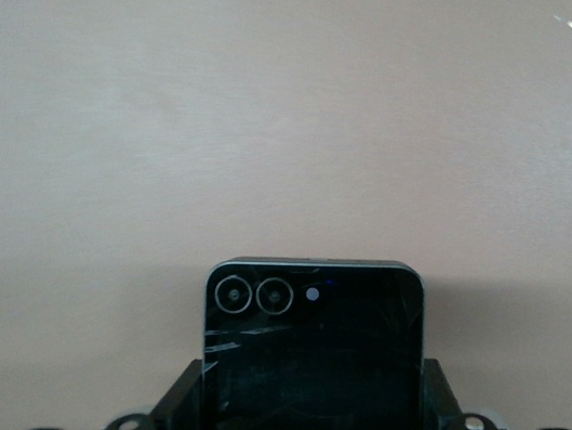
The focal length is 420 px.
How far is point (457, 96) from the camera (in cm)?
21.9
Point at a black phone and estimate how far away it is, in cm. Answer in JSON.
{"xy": [311, 344], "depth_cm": 13.8}
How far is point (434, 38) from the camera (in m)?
0.217
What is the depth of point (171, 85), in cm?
20.1
